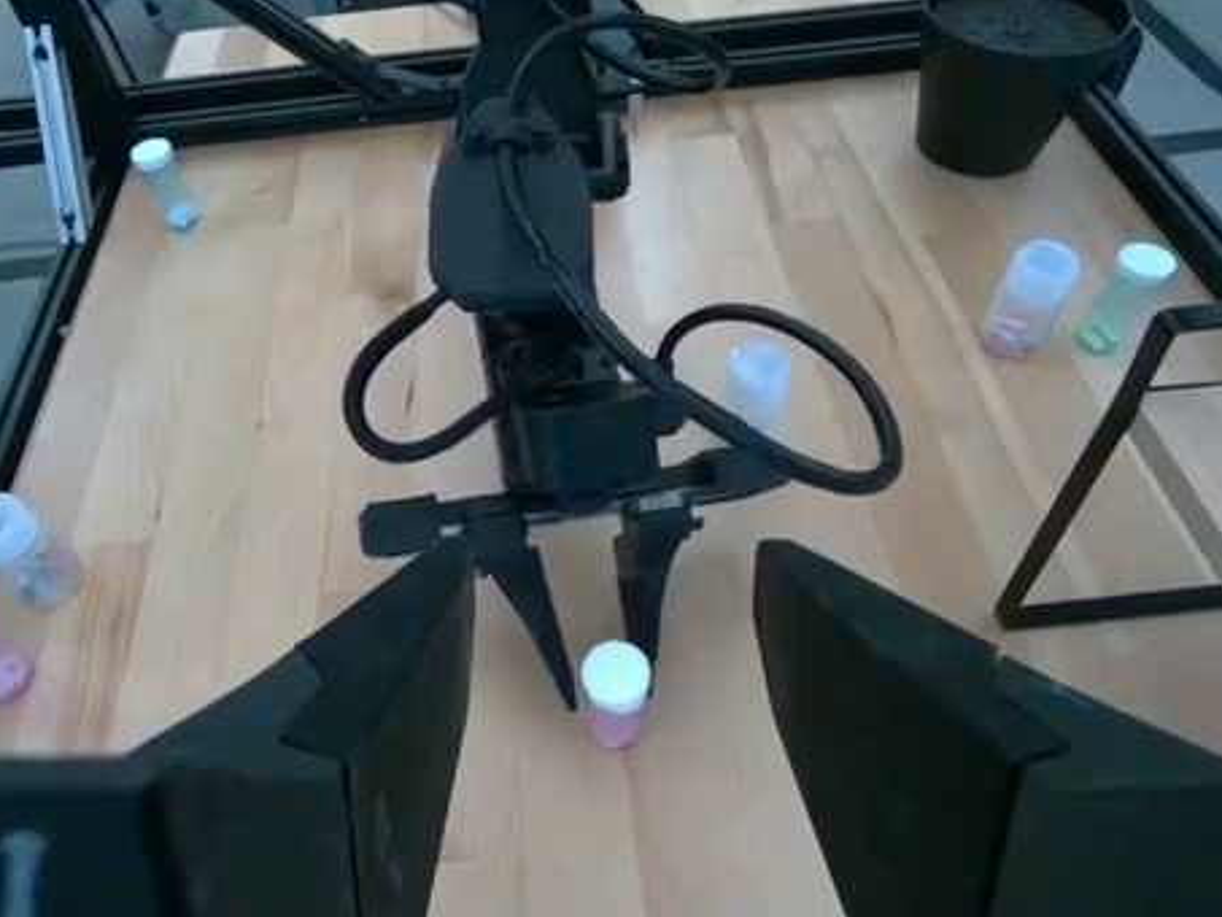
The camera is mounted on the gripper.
From this view, does the white cap at (619, 667) appear narrower than 6 cm? Yes or no?
Answer: Yes
Would a person carrying the white bottle at (1045, 271) over to the white cap at (619, 667) have to move it toward the right or the left side of the photo?
Answer: left
Looking from the white cap at (619, 667) in the image, is the white bottle at (1045, 271) up or down?
Answer: up
